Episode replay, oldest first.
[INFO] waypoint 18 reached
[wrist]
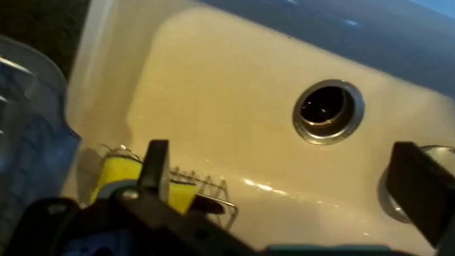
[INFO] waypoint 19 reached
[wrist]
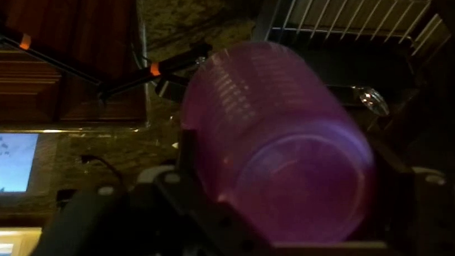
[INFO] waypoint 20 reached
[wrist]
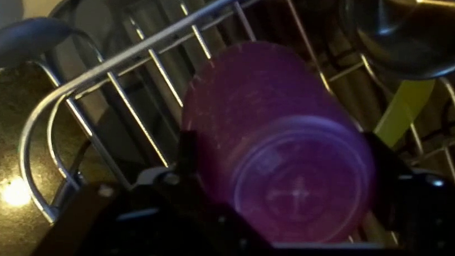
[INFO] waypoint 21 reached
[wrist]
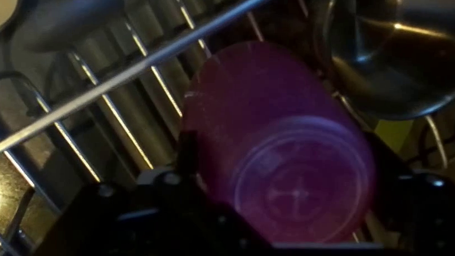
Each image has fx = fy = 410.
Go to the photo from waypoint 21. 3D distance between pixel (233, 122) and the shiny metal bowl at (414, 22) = 13.4 cm
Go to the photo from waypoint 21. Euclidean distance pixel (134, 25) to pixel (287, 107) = 13.0 cm
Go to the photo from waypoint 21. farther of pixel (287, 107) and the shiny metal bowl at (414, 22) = the shiny metal bowl at (414, 22)
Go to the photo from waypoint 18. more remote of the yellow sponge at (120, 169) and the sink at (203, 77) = the sink
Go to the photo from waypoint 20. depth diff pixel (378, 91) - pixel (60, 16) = 4.1 cm
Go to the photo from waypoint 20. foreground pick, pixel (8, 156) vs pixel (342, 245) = pixel (342, 245)
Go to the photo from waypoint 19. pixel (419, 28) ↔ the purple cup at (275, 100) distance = 74.9 cm
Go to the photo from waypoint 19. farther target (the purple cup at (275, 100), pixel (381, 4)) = pixel (381, 4)
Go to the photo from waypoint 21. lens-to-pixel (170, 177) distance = 12.3 cm
